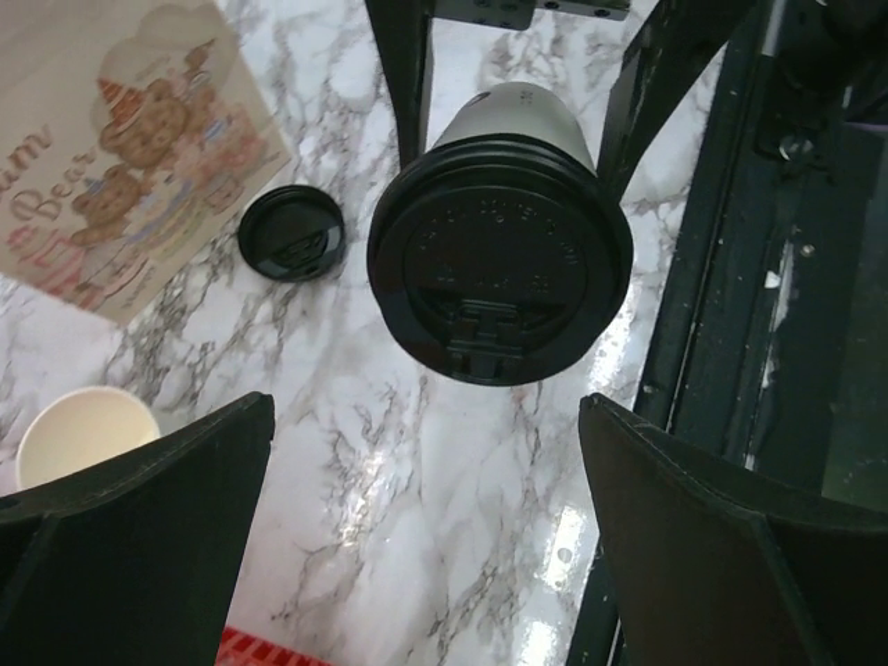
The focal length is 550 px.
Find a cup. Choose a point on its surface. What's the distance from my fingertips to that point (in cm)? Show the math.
Where the fingertips would meet: pixel (424, 408), depth ≈ 14.9 cm
Cup: pixel (93, 423), depth ≈ 35.9 cm
Forward = object depth − fingertip depth = 35.9 − 14.9 = 21.0 cm
Right of the fingertips ≈ -23.0 cm
Down from the fingertips ≈ 3.7 cm
Straight-line distance = √(forward² + right² + down²) = √(21.0² + (-23.0)² + 3.7²) = 31.4 cm
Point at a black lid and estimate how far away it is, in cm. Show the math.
Pixel: (292, 232)
Edge pixels: (237, 233), (343, 233)
Apparent size = 343 − 237 = 106 px
Real size ≈ 8.9 cm
Depth = focal length × real size / apparent size = 550 × 8.9 / 106 = 46.2 cm
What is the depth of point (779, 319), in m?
0.47
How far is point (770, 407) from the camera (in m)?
0.45
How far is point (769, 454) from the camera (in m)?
0.44
